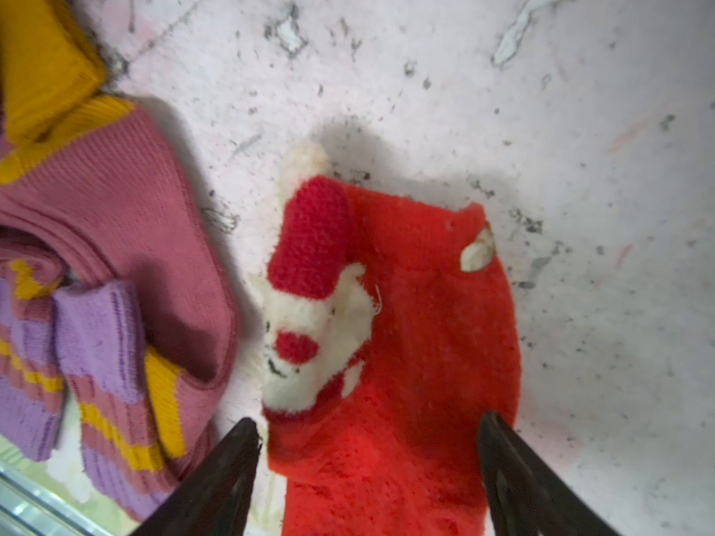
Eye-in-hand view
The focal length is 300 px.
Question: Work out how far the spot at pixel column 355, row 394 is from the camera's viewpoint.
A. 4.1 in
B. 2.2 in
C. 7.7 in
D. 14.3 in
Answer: A

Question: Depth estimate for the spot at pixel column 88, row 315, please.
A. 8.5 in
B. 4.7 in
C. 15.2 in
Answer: B

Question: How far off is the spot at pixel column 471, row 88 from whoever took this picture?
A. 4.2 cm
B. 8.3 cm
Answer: B

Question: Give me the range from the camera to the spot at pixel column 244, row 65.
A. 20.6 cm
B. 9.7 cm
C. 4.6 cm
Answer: B

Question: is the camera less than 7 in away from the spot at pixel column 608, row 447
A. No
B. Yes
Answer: B

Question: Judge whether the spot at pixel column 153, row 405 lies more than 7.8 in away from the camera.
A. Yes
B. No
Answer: B

